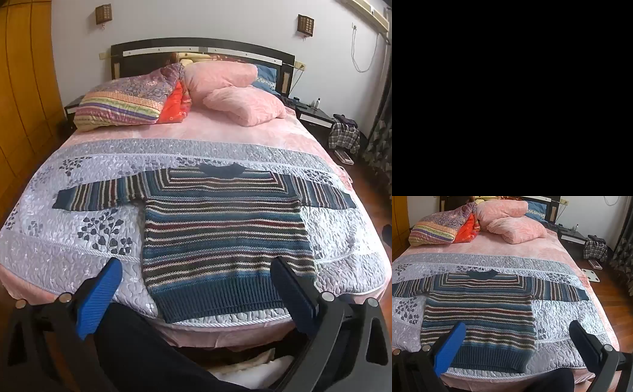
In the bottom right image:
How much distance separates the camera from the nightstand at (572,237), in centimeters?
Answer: Its depth is about 159.8 centimeters.
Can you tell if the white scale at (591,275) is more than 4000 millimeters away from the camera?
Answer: No.
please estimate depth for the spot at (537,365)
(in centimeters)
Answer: The camera is 38.6 centimeters from the spot at (537,365).
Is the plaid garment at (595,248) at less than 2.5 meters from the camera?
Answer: Yes.
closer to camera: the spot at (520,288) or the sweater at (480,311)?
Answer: The sweater at (480,311) is nearer.
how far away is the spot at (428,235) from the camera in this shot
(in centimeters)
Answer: Looks like 80.3 centimeters.
